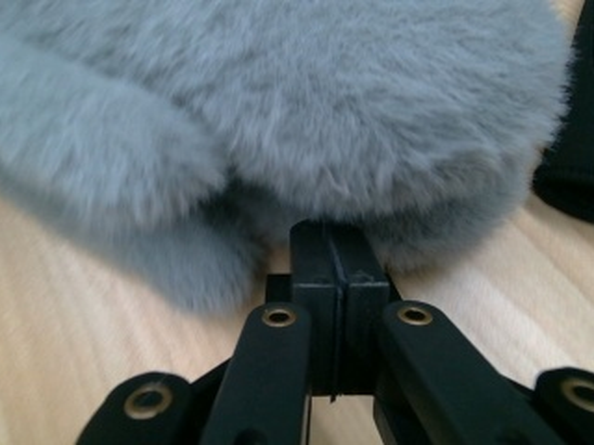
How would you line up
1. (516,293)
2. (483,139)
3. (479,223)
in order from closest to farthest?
(483,139)
(479,223)
(516,293)

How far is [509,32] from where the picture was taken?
0.265 feet

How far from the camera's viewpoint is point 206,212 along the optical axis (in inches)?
3.87

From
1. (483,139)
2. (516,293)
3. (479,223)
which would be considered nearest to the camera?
(483,139)

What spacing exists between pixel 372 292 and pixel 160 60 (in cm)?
6.5

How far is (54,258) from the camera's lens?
0.412ft

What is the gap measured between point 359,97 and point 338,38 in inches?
0.55

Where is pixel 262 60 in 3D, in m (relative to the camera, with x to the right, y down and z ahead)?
(-0.007, -0.033, 0.081)

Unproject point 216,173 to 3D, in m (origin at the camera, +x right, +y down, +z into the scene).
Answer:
(-0.017, -0.010, 0.083)

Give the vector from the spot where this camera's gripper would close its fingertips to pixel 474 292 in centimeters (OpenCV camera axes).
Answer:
(4.4, 1.4, 0.4)

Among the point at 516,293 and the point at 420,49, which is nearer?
the point at 420,49

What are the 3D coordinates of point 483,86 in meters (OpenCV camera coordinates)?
(0.035, -0.026, 0.077)

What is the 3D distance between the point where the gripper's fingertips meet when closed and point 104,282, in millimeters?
67

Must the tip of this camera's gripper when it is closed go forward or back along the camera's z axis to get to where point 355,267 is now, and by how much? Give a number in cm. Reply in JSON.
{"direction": "back", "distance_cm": 3.6}

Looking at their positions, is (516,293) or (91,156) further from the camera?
(516,293)

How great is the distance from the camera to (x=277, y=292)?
0.284ft

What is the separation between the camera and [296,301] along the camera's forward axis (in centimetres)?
7.4

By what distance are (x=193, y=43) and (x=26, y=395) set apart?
104 mm

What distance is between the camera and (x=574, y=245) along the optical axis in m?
0.121

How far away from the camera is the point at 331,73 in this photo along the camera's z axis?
0.079 m

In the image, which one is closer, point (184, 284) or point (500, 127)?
point (500, 127)

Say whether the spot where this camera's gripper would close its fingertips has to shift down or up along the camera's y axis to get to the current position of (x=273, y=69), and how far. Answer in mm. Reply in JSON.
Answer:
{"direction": "up", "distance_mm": 37}

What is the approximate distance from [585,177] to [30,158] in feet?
0.464

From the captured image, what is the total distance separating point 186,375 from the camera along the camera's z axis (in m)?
0.110

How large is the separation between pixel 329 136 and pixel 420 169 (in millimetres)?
18

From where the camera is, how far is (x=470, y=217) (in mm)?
93

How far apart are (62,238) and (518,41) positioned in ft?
0.445
